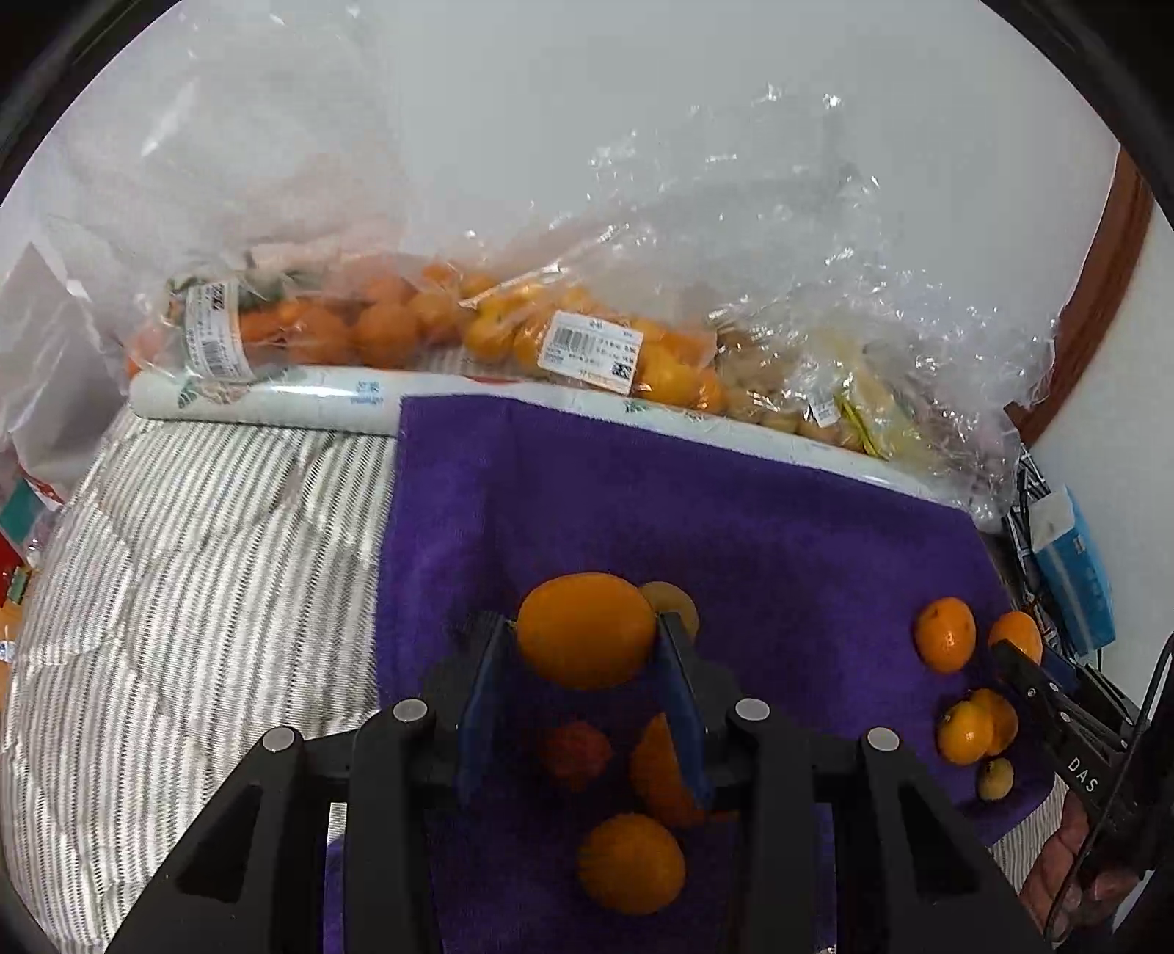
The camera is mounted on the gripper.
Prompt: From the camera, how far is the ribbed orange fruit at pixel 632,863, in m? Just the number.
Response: 0.093

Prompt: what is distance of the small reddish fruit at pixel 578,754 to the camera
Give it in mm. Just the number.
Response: 117

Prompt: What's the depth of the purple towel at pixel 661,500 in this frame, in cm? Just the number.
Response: 19.9

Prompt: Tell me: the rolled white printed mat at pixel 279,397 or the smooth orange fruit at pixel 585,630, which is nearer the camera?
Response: smooth orange fruit

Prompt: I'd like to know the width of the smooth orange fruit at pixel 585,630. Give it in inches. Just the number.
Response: 1.4

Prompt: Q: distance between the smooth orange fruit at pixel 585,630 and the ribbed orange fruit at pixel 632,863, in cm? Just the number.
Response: 6.8

